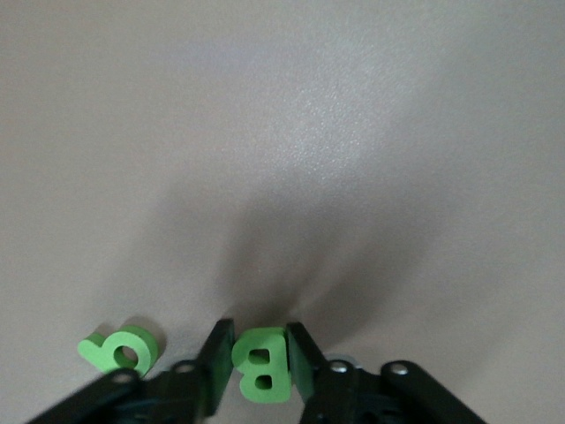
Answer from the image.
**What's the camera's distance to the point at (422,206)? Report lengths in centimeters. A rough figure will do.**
Looks like 15 cm.

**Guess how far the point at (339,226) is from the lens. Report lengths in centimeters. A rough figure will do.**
15 cm or so.

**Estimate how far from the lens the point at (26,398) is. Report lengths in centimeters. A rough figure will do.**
16 cm, roughly.

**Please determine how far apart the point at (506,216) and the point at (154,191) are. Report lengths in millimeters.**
Best guess: 153 mm.

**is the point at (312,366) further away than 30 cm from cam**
No.

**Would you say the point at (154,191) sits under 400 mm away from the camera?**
Yes.

